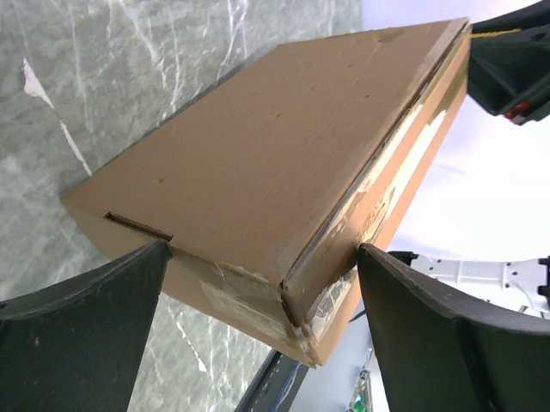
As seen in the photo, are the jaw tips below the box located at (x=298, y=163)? yes
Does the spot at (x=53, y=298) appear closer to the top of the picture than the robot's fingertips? no
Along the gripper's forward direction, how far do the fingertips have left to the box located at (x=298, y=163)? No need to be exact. 4 cm
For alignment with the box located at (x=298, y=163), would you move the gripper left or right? right
